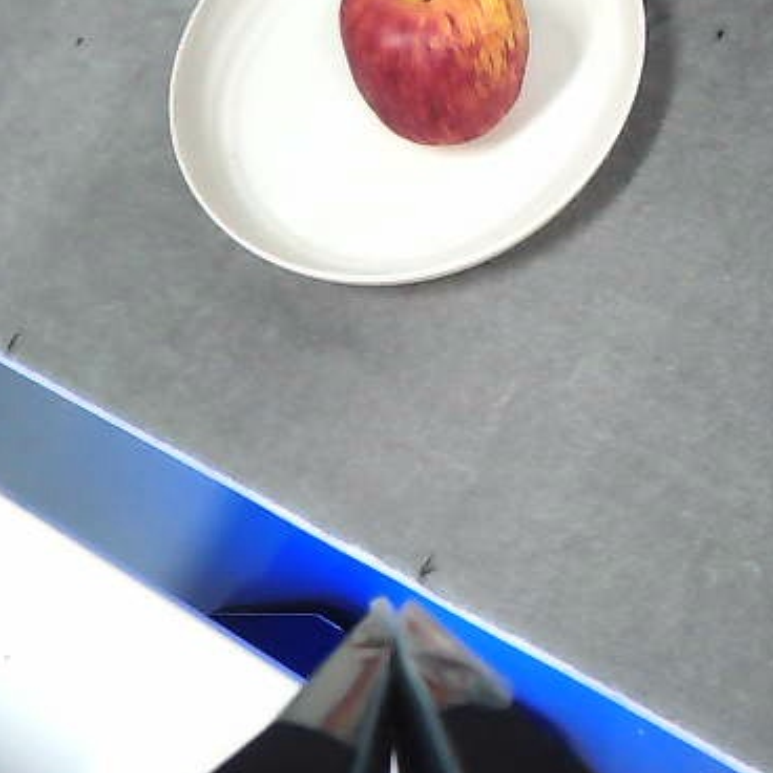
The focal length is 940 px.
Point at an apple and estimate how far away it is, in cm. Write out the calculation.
Location: (433, 24)
Opposite edges: (345, 47), (528, 47)
Apparent size = 528 - 345 = 183 px
True size ~ 6.9 cm
Depth = focal length * true size / apparent size = 940 * 6.9 / 183 = 35.4 cm
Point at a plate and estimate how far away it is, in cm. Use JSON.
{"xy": [288, 160], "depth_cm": 41.5}
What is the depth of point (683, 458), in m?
0.34
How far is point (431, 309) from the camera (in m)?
0.38
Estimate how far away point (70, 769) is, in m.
0.37
